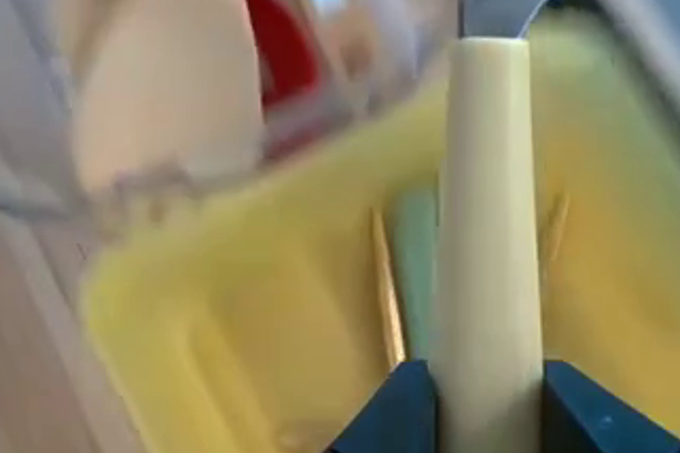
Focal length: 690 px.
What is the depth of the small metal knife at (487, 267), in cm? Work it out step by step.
Real size ≈ 1.4 cm
Opposite edges: (438, 265), (537, 270)
Size in the image = √((537 − 438)² + (270 − 265)²) = 99 px
Depth = focal length × real size ÷ size in the image = 690 × 1.4 ÷ 99 = 9.8 cm
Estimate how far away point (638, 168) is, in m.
0.273
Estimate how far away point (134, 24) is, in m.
0.244
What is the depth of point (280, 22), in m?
0.263
